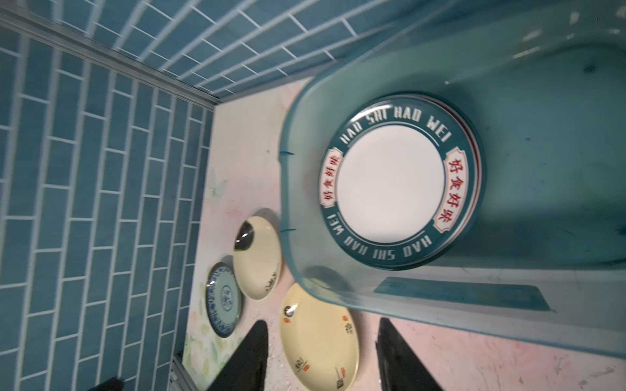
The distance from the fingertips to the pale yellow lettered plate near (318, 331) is 0.27 m.
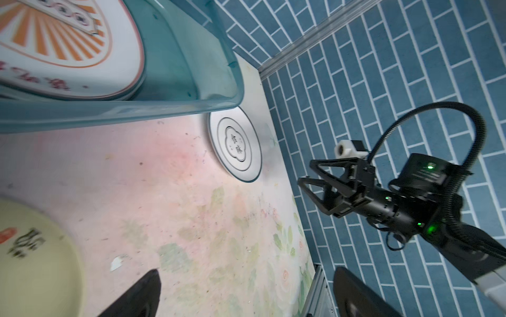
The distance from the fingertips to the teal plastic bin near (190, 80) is 0.33 m.
